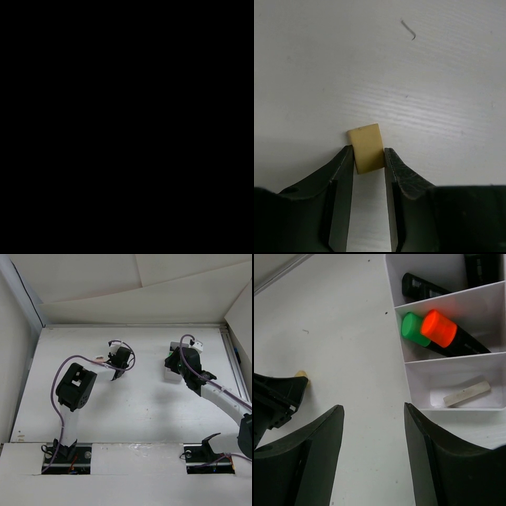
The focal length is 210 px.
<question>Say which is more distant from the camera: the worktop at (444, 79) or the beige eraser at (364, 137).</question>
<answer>The worktop</answer>
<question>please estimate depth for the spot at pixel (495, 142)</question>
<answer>17.6 cm</answer>
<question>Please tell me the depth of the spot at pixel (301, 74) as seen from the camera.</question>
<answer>15.1 cm</answer>
